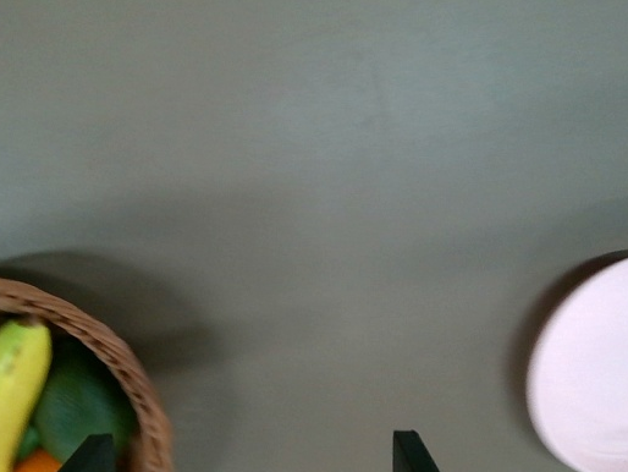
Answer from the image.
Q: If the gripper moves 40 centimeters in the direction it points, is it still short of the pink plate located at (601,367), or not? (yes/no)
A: No.
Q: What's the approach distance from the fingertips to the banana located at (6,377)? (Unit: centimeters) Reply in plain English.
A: Projected onto the approach axis, the distance from the fingertips to the banana located at (6,377) comes to 11.7 centimeters.
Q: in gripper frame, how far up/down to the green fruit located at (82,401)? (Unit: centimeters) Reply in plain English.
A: The up/down offset of the green fruit located at (82,401) from the tool axis, in gripper coordinates, is 4.2 centimeters down.
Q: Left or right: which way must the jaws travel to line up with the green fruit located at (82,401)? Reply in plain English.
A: Compared with the jaws, the green fruit located at (82,401) is off to the left.
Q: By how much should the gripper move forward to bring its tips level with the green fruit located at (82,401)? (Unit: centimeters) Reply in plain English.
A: In the gripper's forward direction, the gap from the tips to the green fruit located at (82,401) measures 13.7 centimeters.
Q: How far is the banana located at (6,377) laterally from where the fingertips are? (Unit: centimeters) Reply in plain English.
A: The side offset from the fingertips to the banana located at (6,377) works out to 15.5 centimeters left.
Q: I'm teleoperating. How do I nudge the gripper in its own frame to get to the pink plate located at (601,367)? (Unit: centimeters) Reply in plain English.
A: Using the gripper's own axes, the move from the fingertips to the pink plate located at (601,367) is 27.1 centimeters right, 4.6 centimeters down and 21.1 centimeters forward.
